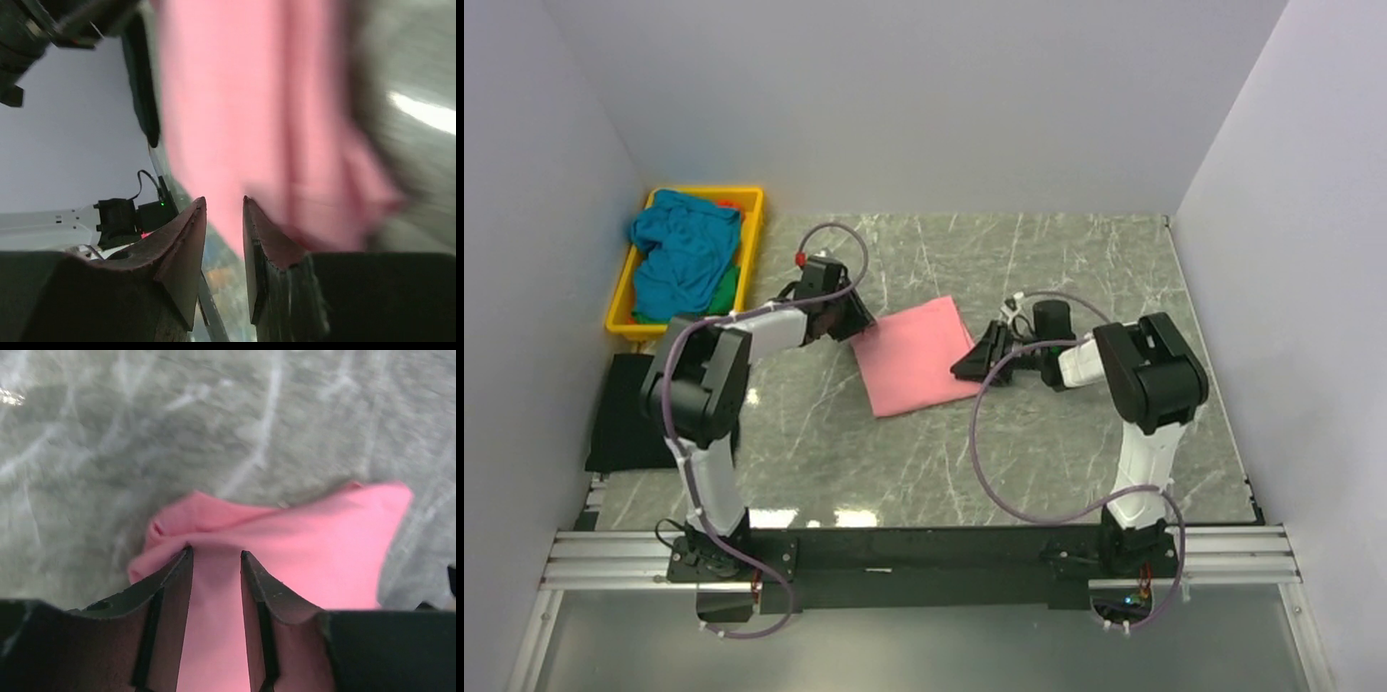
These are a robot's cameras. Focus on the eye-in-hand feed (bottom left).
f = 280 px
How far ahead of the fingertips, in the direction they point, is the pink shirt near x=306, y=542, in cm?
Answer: 2.9 cm.
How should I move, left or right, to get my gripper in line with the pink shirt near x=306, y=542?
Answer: Right.
